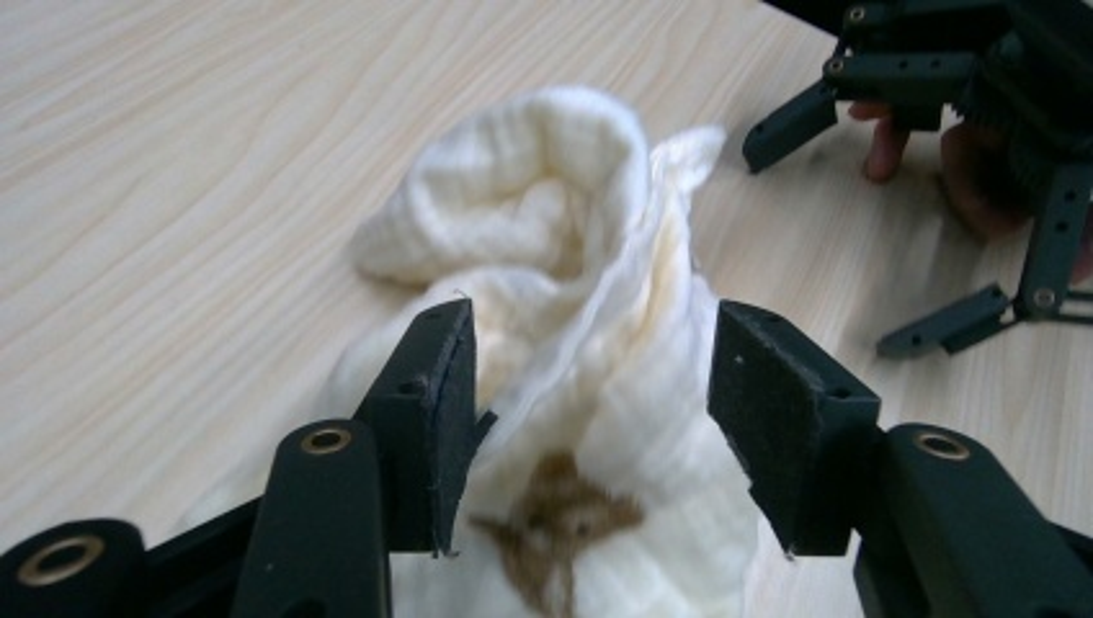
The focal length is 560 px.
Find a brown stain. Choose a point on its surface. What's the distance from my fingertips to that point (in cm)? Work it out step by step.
Where the fingertips would meet: at (594, 346), depth ~ 11.4 cm
Brown stain: at (568, 513), depth ~ 14.2 cm
Forward = object depth - fingertip depth = 14.2 - 11.4 = 2.8 cm
Right of the fingertips ~ -0.4 cm
Down from the fingertips ~ 4.4 cm
Straight-line distance = sqrt(forward**2 + right**2 + down**2) = sqrt(2.8**2 + (-0.4)**2 + 4.4**2) = 5.2 cm
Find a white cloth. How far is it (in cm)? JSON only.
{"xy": [529, 222], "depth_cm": 16.3}
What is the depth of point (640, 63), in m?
0.279
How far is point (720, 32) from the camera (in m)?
0.305
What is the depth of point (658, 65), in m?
0.280
